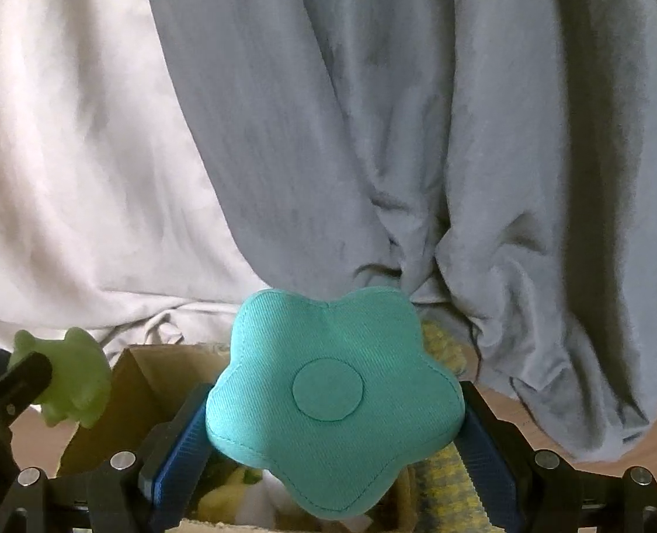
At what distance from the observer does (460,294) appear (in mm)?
333

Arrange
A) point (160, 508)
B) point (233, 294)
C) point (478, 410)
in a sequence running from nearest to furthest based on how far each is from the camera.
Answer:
point (160, 508)
point (478, 410)
point (233, 294)

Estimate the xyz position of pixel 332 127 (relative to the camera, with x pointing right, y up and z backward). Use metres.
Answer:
(0.003, 0.116, -0.284)

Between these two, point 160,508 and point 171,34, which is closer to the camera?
point 160,508

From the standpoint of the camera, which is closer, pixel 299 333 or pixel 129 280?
pixel 299 333

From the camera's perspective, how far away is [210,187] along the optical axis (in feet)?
1.332

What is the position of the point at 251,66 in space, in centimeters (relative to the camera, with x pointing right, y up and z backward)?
(-6.4, 17.0, -26.6)

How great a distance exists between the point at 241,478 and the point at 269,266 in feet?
0.827

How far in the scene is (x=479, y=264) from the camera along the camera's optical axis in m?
0.309

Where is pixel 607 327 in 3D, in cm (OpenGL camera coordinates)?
(28.3, -5.6, -28.2)

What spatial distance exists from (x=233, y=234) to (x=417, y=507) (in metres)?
0.368

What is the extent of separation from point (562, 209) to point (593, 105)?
0.439 ft

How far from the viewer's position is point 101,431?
0.731 ft

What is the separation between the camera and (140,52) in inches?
12.02

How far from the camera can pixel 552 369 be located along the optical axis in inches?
13.61

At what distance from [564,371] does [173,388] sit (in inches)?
16.62

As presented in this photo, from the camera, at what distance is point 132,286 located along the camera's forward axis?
0.405 metres

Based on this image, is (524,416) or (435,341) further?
(435,341)

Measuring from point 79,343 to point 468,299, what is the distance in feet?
1.086

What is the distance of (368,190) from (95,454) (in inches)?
13.00

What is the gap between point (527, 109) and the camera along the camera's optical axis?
0.785 ft

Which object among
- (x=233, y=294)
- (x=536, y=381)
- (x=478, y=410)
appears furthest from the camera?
(x=233, y=294)

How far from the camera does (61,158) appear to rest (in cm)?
28.4
